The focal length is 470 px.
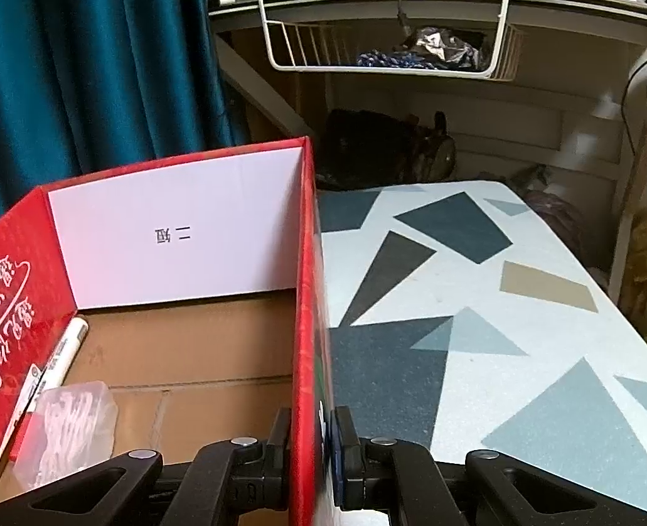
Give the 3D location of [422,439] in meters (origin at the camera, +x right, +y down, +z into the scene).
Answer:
(0.059, 0.103, 0.259)

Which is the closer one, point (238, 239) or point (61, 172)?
point (238, 239)

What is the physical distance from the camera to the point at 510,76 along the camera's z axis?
1.857ft

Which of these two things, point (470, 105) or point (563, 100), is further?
point (470, 105)

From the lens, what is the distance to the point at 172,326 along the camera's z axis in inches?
14.28

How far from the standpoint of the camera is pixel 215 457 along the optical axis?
3.20 inches

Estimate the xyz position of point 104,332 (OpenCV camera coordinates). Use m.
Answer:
(-0.185, 0.056, 0.363)

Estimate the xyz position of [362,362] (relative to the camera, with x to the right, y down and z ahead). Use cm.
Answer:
(2.7, 6.9, 32.3)

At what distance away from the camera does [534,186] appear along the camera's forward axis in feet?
3.506

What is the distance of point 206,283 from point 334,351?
120 millimetres

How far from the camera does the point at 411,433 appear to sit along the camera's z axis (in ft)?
0.865

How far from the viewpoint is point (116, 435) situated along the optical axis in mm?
269

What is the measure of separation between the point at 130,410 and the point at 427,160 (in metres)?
0.852

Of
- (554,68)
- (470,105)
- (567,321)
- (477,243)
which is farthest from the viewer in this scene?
(470,105)

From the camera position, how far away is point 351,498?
0.279ft

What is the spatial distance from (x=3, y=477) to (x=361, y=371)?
10.13 inches

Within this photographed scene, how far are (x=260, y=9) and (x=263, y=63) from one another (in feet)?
0.937

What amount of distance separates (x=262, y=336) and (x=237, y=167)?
4.97 inches

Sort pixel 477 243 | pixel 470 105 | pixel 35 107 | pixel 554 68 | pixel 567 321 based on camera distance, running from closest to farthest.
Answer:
pixel 567 321 < pixel 477 243 < pixel 35 107 < pixel 554 68 < pixel 470 105

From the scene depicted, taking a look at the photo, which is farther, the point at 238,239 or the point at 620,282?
the point at 620,282

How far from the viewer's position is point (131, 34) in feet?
1.874

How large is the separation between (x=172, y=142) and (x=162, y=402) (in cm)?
49.5

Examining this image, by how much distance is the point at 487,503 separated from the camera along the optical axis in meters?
0.069
